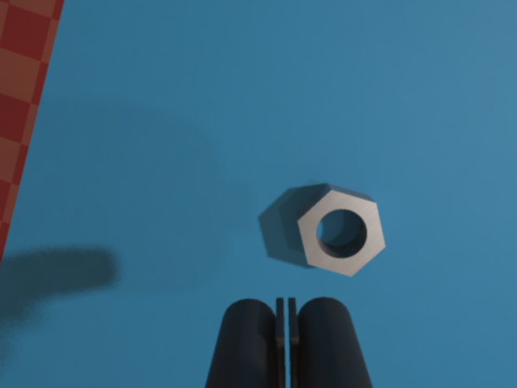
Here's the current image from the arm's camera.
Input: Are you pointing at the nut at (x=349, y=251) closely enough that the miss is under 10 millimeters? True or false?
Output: false
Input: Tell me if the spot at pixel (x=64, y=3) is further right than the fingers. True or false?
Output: false
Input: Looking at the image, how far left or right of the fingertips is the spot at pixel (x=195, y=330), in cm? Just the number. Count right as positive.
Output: -4.1
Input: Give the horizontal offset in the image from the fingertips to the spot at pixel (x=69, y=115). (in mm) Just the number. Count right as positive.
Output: -92
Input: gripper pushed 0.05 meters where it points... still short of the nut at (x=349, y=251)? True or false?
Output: true
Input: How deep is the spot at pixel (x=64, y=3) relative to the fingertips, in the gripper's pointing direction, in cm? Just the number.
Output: 8.9
